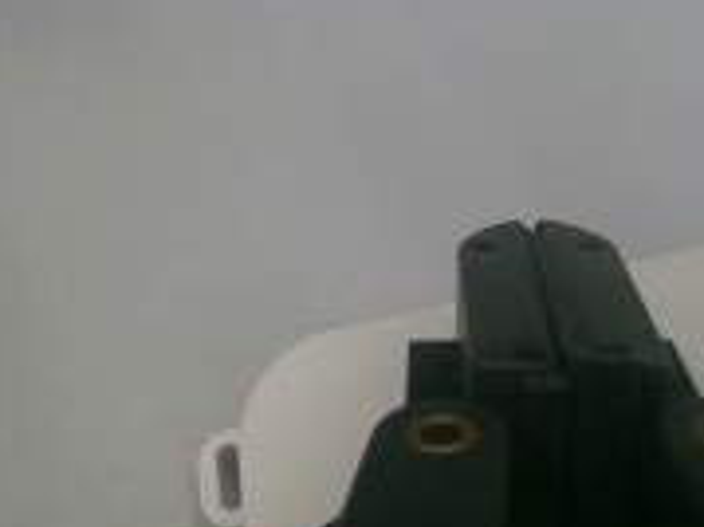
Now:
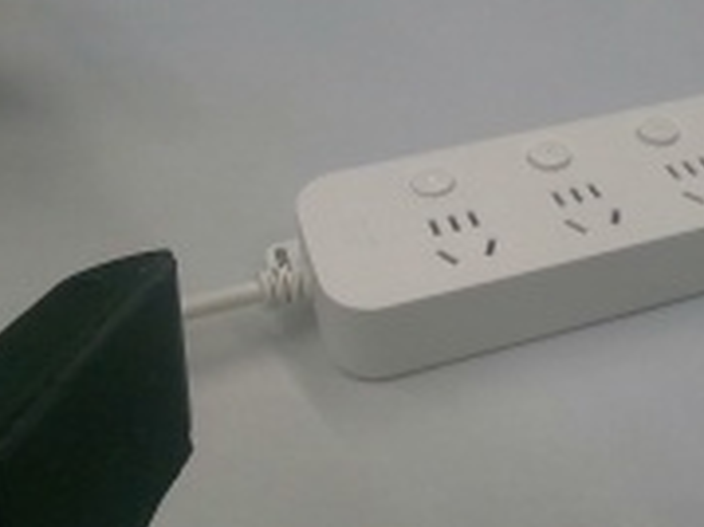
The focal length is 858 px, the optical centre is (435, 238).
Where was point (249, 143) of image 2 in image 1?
[215, 116]
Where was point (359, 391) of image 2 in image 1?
out of view
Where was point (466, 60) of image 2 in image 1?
out of view
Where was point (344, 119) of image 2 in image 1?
[394, 65]
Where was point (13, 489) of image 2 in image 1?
on the gripper
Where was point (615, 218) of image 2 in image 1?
out of view
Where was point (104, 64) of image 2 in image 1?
out of view
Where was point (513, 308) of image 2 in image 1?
out of view
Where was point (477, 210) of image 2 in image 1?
hidden
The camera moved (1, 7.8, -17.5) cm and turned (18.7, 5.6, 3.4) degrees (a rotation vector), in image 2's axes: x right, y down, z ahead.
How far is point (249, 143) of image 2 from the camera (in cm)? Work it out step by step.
Same point in image 1: (215, 116)
Lens distortion: small
Without the rotation = (215, 116) rotated by (-18.7, -5.6, -3.4) degrees = (121, 416)
Disparity in y = 416 - 143 = 273 px
Pixels from centre = 416 - 238 = 178 px
Depth = (focal length * move down - pixels from centre * move ahead) / disparity = (858 * 7.8 - 178 * (-17.5)) / 273 = (6692.4 - (-3115)) / 273 = 9807.4 / 273 = 35.9 cm
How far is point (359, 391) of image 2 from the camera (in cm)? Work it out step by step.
Same point in image 1: out of view, so can't triangulate
Depth by eye: about 26.1 cm
